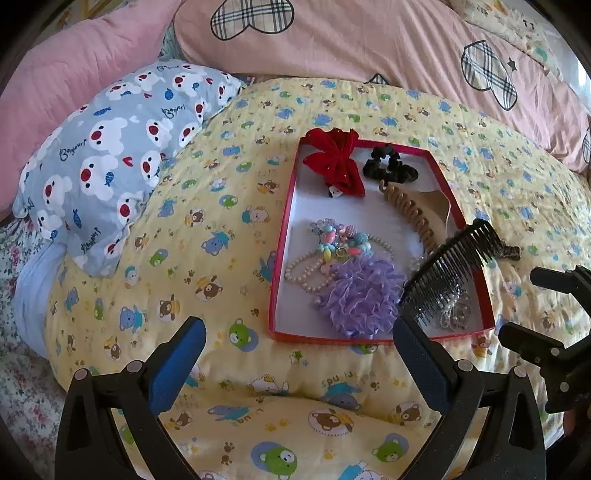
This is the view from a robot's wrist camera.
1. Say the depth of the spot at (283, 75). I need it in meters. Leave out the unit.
0.493
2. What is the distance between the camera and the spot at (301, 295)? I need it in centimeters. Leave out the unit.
24.0
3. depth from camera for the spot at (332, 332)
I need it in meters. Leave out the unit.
0.213
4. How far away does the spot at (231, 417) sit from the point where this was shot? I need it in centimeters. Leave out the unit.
14.8
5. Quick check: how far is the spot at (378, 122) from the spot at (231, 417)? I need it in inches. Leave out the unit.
21.3
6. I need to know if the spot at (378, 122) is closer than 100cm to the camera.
Yep
